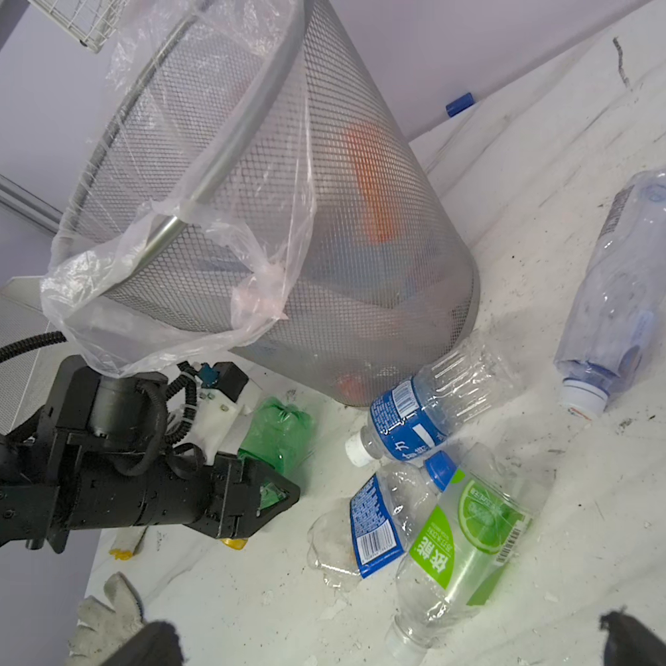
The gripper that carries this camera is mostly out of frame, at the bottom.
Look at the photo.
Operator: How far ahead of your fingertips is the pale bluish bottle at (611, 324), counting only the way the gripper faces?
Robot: 24.5 cm.
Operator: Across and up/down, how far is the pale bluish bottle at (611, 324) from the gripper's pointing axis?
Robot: 16.8 cm right, 2.2 cm down.
